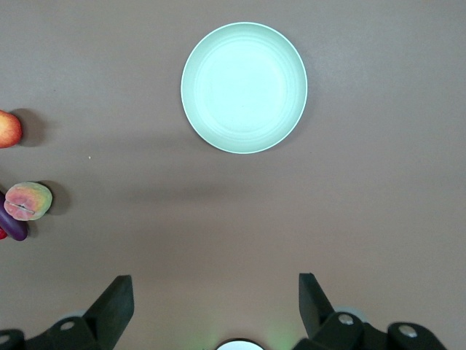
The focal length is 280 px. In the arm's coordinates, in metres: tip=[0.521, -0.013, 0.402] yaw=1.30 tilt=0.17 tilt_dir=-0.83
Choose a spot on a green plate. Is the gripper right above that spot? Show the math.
Green plate: at (245, 80)
Spot straight below the gripper: (245, 153)
Error right in the image ≈ 0.000 m
Error up in the image ≈ 0.137 m
Image right, in the arm's axes = (cos(yaw), sin(yaw)) = (cos(1.30), sin(1.30)) = (0.267, 0.964)
Image up, in the arm's axes = (-sin(yaw), cos(yaw)) = (-0.964, 0.267)
Move = error right × image right + error up × image up = 0.000 × (0.267, 0.964) + 0.137 × (-0.964, 0.267) = (-0.132, 0.037) m
New position = tip + move = (0.521, -0.013) + (-0.132, 0.037) = (0.389, 0.024) m
Length of the move = √((-0.132)² + 0.037²) = 0.137 m
Lined up (within 0.02 m)? 0.137 ≥ 0.02, so no
